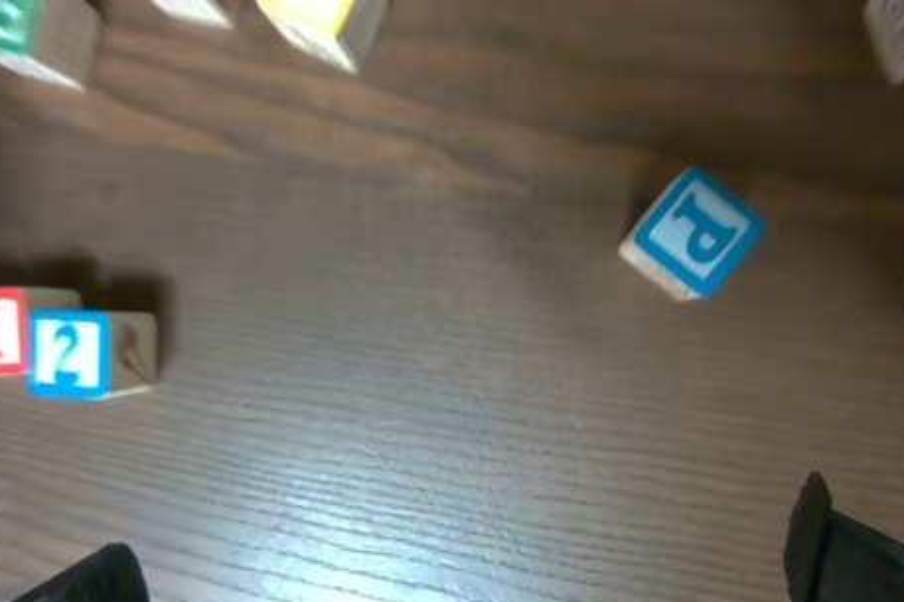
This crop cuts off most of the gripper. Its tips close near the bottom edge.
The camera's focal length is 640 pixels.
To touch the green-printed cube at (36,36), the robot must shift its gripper 14 cm to the left, 8 cm up and 17 cm forward.
